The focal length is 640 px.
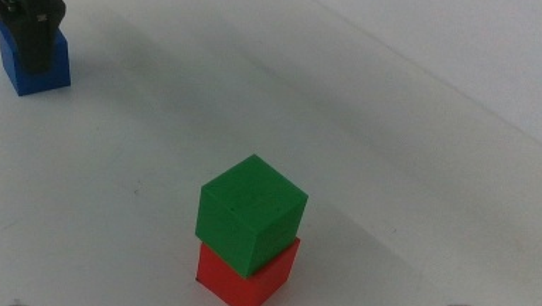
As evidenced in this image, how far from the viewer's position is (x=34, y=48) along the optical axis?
1.779ft

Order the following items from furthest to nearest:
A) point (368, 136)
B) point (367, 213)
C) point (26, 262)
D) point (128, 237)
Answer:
point (368, 136), point (367, 213), point (128, 237), point (26, 262)

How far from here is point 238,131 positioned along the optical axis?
0.598 meters

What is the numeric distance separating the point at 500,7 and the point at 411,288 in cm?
28.5

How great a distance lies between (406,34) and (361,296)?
1.075 ft

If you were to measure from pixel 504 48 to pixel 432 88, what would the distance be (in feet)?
0.297

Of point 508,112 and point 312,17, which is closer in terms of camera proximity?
point 508,112

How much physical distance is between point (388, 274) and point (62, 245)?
253 millimetres

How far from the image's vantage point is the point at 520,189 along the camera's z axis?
623 mm

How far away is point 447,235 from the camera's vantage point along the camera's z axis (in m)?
0.558

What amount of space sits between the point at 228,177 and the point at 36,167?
19.8 centimetres

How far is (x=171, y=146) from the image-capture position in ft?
1.848

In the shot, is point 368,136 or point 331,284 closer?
point 331,284

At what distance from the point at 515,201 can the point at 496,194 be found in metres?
0.018

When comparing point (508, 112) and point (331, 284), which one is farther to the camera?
point (508, 112)

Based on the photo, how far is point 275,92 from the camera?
0.652 metres

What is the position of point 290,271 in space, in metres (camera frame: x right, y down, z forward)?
(0.015, 0.091, 0.491)

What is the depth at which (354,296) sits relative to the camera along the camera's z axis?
1.602ft

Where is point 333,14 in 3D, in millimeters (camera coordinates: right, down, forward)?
(71, -160, 771)

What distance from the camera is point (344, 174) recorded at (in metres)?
0.586

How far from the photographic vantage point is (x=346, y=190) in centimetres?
57.1

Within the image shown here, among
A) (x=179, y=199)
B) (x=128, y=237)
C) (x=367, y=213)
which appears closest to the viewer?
(x=128, y=237)

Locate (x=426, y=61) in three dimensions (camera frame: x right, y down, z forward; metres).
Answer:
(0.161, -0.095, 0.704)
